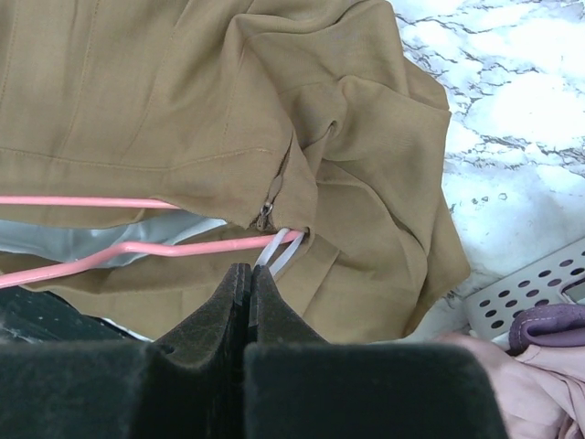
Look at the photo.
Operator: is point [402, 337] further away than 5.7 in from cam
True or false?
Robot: True.
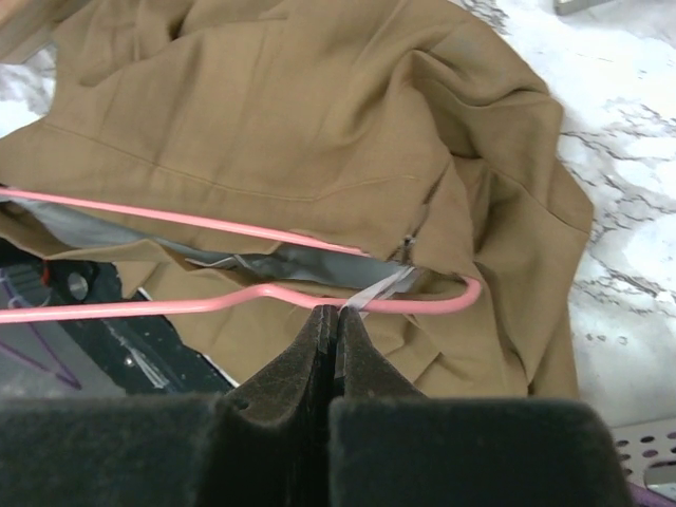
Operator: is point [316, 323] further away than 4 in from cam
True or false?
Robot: True.
